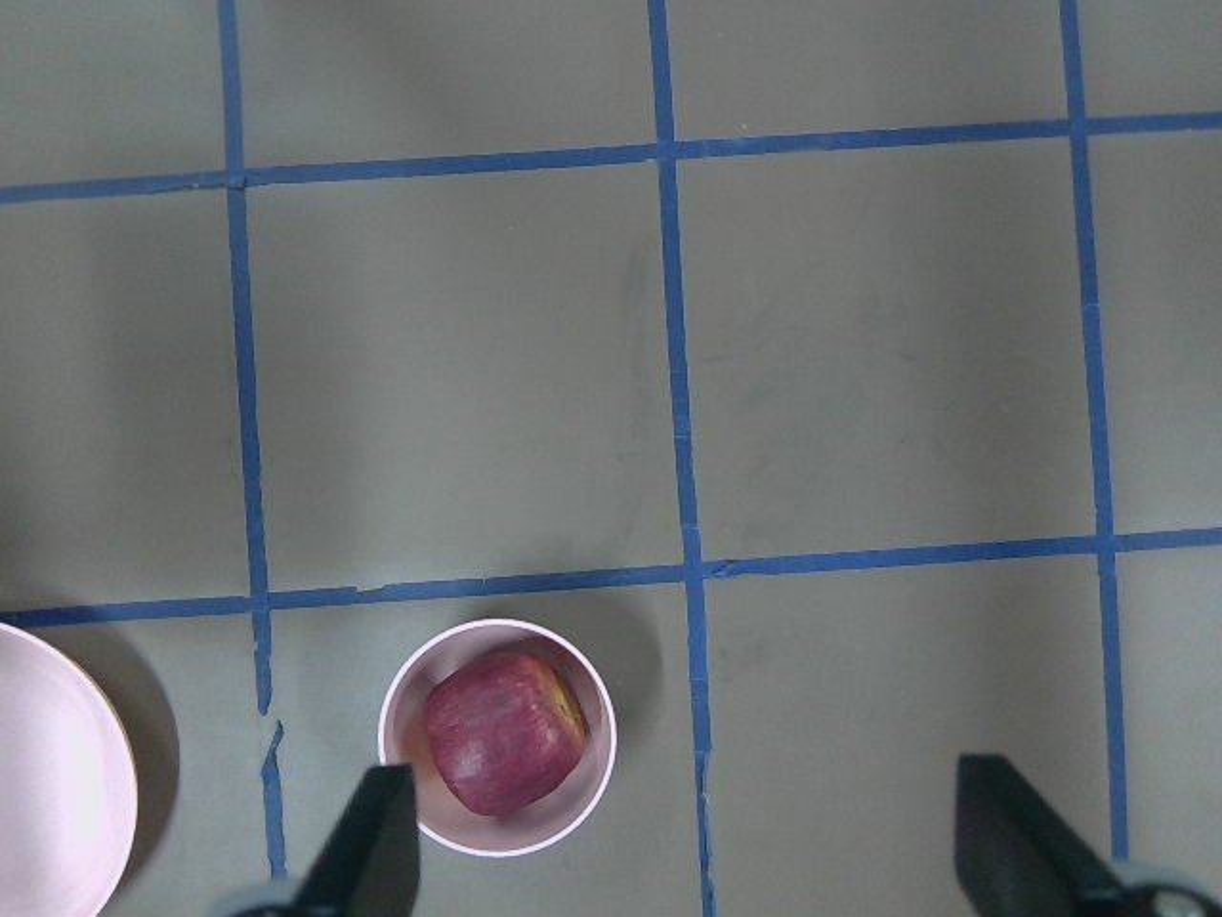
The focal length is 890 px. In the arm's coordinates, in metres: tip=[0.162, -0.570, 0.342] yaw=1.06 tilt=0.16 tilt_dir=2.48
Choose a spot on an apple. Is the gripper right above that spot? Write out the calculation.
Apple: at (503, 721)
Where the gripper would land: (628, 597)
Gap right in the picture ≈ -0.067 m
Gap up in the picture ≈ -0.058 m
Picture right, in the arm's axes = (cos(yaw), sin(yaw)) = (cos(1.06), sin(1.06)) = (0.489, 0.872)
Picture up, in the arm's axes = (-sin(yaw), cos(yaw)) = (-0.872, 0.489)
Move = gap right * picture right + gap up * picture up = -0.067 * (0.489, 0.872) + (-0.058) * (-0.872, 0.489) = (0.018, -0.087) m
Goal = tip + move = (0.162, -0.570) + (0.018, -0.087) = (0.180, -0.657) m
Distance to move = sqrt(0.018^2 + (-0.087)^2) = 0.089 m
Lined up (within 0.02 m)? 0.089 >= 0.02, so no
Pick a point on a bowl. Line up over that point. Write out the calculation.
Bowl: at (554, 816)
Where the gripper would land: (628, 597)
Gap right in the picture ≈ -0.042 m
Gap up in the picture ≈ -0.112 m
Picture right, in the arm's axes = (cos(yaw), sin(yaw)) = (cos(1.06), sin(1.06)) = (0.489, 0.872)
Picture up, in the arm's axes = (-sin(yaw), cos(yaw)) = (-0.872, 0.489)
Move = gap right * picture right + gap up * picture up = -0.042 * (0.489, 0.872) + (-0.112) * (-0.872, 0.489) = (0.077, -0.091) m
Goal = tip + move = (0.162, -0.570) + (0.077, -0.091) = (0.239, -0.661) m
Distance to move = sqrt(0.077^2 + (-0.091)^2) = 0.119 m
Lined up to begin with (within 0.02 m)? 0.119 >= 0.02, so no
